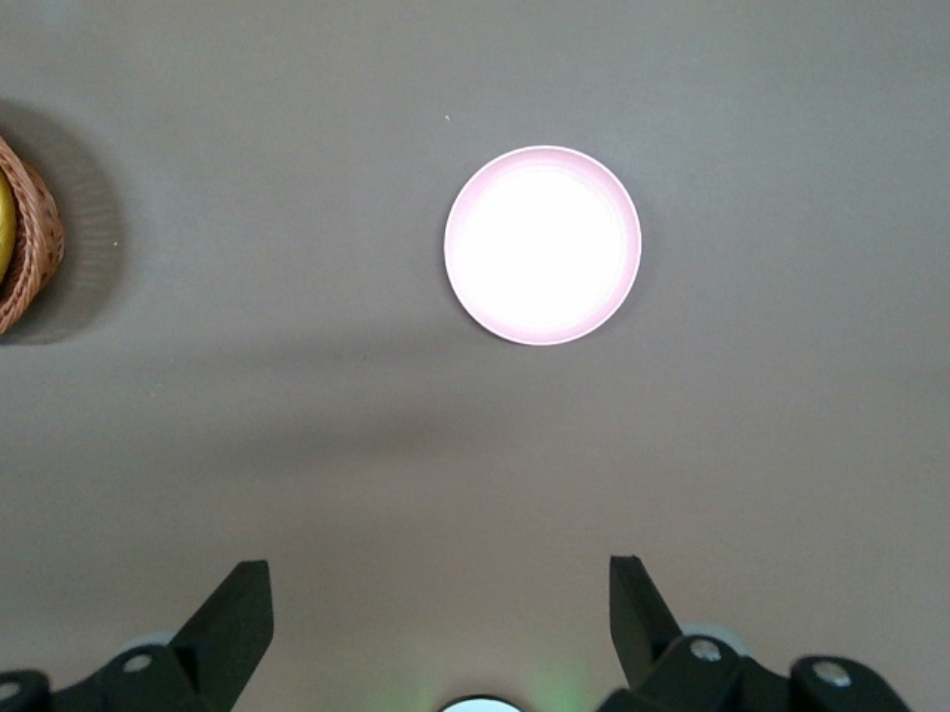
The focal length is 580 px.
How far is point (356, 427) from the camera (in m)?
0.642
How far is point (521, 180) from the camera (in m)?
0.579
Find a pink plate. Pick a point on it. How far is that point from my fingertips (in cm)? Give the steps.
Where the fingertips would meet: pixel (440, 567), depth ≈ 16.4 cm
Pink plate: pixel (542, 230), depth ≈ 59.0 cm
Forward = object depth - fingertip depth = 59.0 - 16.4 = 42.6 cm
Right of the fingertips ≈ 7.7 cm
Down from the fingertips ≈ -19.1 cm
Straight-line distance = √(forward² + right² + down²) = √(42.6² + 7.7² + (-19.1)²) = 47.3 cm
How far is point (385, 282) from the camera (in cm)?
60.9
